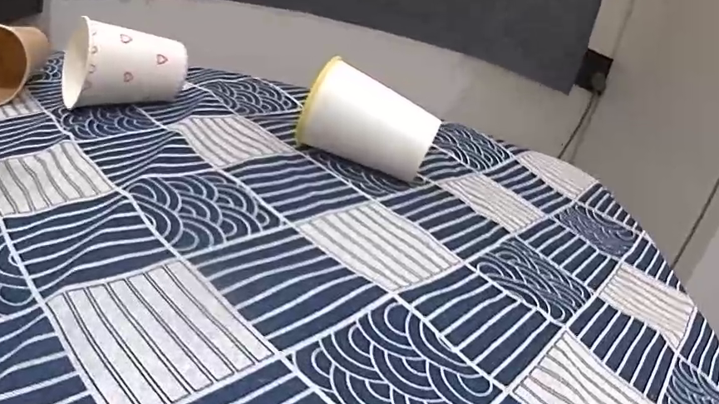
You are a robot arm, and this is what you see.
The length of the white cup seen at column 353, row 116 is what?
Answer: My estimate is 0.090 meters.
